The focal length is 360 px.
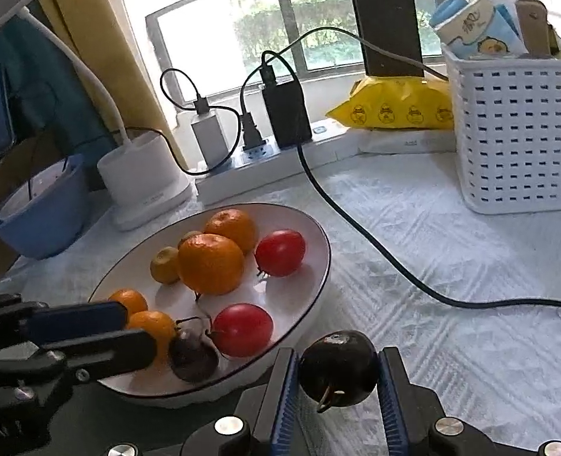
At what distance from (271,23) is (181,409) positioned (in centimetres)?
189.2

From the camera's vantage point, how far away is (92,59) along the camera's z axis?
0.36 m

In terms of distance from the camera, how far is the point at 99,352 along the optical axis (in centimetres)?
13.1

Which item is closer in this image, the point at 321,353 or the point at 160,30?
the point at 321,353

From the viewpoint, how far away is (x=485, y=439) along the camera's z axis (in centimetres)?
6.0

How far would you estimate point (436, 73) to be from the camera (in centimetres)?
32.2

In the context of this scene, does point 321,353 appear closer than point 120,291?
Yes

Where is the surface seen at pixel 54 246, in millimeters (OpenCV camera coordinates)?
(-283, 15, 387)

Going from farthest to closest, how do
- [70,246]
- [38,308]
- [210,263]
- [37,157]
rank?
1. [37,157]
2. [70,246]
3. [210,263]
4. [38,308]

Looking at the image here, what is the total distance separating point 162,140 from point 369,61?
258 mm

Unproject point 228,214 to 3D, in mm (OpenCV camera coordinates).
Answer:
(-38, -10, 266)

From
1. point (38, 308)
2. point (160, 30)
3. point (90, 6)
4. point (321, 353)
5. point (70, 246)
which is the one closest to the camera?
point (321, 353)

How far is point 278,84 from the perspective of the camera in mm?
338

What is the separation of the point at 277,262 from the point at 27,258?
416 mm

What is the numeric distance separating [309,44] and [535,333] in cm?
189.0

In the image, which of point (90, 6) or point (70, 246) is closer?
point (90, 6)

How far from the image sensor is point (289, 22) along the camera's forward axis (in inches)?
64.77

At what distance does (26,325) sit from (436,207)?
27.3 centimetres

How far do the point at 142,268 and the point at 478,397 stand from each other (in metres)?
0.25

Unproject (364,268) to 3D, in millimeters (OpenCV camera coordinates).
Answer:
(54, 26, 227)

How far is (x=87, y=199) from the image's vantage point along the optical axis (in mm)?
426

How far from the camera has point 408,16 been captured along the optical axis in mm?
339

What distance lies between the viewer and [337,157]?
14.43 inches
